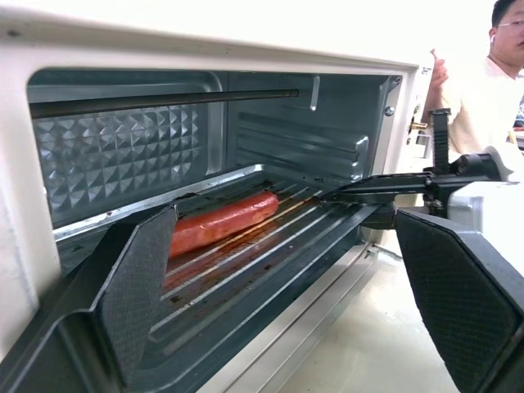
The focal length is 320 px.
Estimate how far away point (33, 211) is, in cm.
7.0
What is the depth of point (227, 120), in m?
0.393
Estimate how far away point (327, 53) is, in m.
0.140
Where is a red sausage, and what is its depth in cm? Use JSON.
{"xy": [195, 232], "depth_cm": 23.6}
